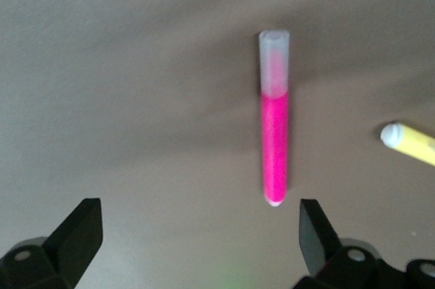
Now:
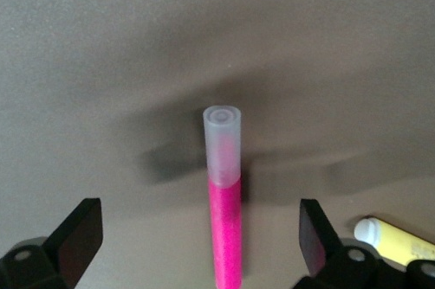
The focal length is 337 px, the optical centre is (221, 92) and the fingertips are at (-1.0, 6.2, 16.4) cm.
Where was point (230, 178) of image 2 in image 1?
[280, 90]
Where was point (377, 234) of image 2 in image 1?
[399, 133]
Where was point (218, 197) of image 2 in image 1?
[269, 108]
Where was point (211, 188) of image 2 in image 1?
[264, 100]
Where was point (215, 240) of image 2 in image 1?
[265, 151]
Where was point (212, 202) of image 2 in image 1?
[264, 113]
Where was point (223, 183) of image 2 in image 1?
[273, 95]
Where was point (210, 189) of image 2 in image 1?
[262, 103]
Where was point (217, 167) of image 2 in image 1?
[269, 80]
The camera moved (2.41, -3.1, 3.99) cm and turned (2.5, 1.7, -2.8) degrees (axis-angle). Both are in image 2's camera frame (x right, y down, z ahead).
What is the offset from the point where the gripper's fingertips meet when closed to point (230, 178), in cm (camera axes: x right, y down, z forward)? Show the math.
Same point in image 1: (280, 90)
Lens distortion: small
Corrected for the turn = (280, 90) rotated by (-2.5, -1.7, 2.8) degrees = (269, 107)
Parallax in y = 107 - 178 = -71 px
Pixels from centre = 107 - 92 = 15 px
Depth = (focal length × move down - pixels from centre × move ahead) / parallax = (337 × (-3.1) - 15 × 3.99) / (-71) = (-1044.7 - 59.85) / (-71) = -1104.55 / (-71) = 15.6 cm
Right of the camera = (x - centre x) × depth / focal length = (230 - 221) × 15.6 / 337 = 0.4 cm
Down from the camera = (y - centre y) × depth / focal length = (178 - 92) × 15.6 / 337 = 4.0 cm
Offset = (right, down, depth) - fingertips = (0.4, 4.0, 15.6) - (-1.0, 6.2, 16.4) = (1.4, -2.2, -0.8) cm
Between the fingers? no
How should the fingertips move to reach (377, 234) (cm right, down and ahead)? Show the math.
Same point in image 1: (399, 133)
Lens distortion: small
Corrected for the turn = (399, 133) rotated by (-2.5, -1.7, 2.8) degrees = (385, 156)
Parallax in y = 156 - 234 = -78 px
Pixels from centre = 156 - 92 = 64 px
Depth = (focal length × move down - pixels from centre × move ahead) / parallax = (337 × (-3.1) - 64 × 3.99) / (-78) = (-1044.7 - 255.36) / (-78) = -1300.06 / (-78) = 16.7 cm
Right of the camera = (x - centre x) × depth / focal length = (377 - 221) × 16.7 / 337 = 7.7 cm
Down from the camera = (y - centre y) × depth / focal length = (234 - 92) × 16.7 / 337 = 7.0 cm
Offset = (right, down, depth) - fingertips = (7.7, 7.0, 16.7) - (-1.0, 6.2, 16.4) = (8.7, 0.8, 0.3) cm
Between the fingers? no
